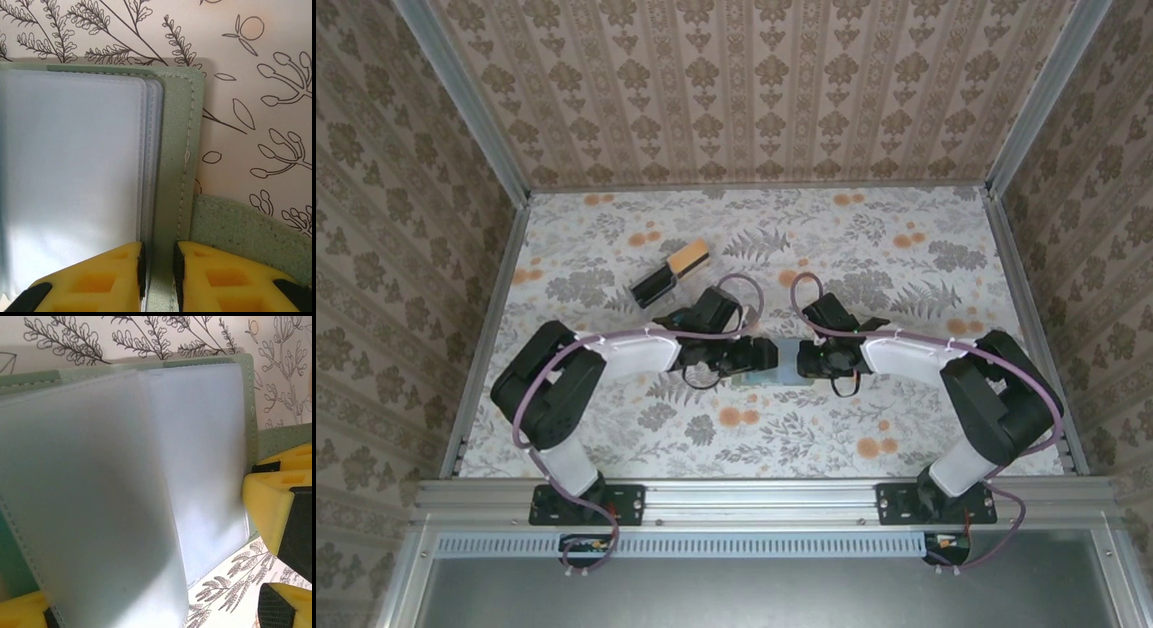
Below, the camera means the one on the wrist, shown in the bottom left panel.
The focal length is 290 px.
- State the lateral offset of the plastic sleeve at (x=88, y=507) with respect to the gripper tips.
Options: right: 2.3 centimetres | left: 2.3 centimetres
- left: 2.3 centimetres
